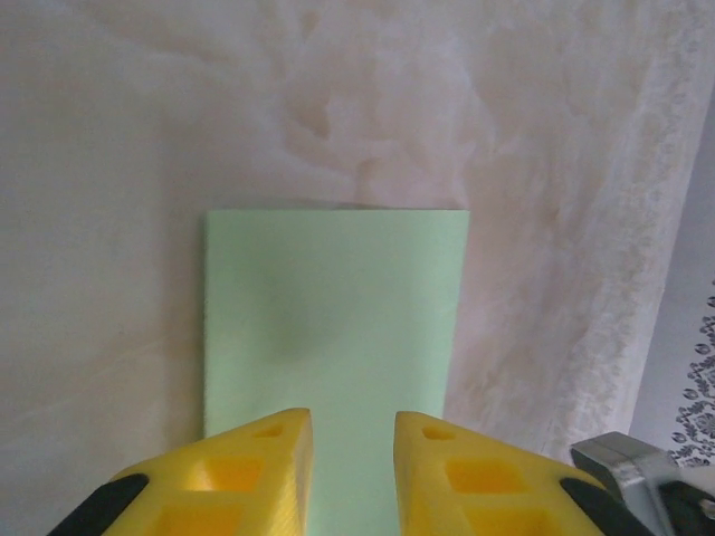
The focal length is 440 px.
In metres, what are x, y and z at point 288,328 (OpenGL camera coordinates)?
(-0.014, -0.013, -0.103)

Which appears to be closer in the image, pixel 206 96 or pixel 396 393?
pixel 206 96

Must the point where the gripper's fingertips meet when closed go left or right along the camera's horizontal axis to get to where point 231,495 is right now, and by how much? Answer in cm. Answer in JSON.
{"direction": "left", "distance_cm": 1.7}

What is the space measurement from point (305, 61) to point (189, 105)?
2.8 centimetres

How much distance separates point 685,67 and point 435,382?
0.362 m

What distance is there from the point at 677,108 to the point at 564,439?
28.1 cm

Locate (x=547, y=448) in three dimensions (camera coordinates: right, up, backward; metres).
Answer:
(0.129, -0.115, -0.284)

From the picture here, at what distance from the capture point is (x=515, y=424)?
0.230 metres

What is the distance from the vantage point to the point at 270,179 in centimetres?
9.1

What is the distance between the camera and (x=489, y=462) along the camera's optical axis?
0.231 ft

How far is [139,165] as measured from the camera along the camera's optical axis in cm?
7.2

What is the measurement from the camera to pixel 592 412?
356 mm

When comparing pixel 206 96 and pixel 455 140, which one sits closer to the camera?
pixel 206 96

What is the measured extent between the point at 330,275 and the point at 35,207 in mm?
62

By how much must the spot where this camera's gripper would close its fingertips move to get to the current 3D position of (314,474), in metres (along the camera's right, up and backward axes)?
(-0.011, -0.022, -0.027)

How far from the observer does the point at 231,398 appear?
0.096 m

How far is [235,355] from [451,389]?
10.2 centimetres

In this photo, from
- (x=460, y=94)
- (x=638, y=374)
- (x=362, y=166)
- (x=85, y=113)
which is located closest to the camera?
(x=85, y=113)

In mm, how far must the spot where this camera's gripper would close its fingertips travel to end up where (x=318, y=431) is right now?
28

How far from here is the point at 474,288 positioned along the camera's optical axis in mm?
165

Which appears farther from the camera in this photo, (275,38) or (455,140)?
(455,140)

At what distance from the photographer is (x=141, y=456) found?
8.3 cm

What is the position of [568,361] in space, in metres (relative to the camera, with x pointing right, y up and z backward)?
(0.137, -0.056, -0.275)

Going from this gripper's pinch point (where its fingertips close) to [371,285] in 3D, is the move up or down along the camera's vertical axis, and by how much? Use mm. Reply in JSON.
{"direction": "up", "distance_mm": 31}

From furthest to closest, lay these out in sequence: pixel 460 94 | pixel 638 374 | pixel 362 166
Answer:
pixel 638 374, pixel 460 94, pixel 362 166

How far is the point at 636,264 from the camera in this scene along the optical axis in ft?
1.191
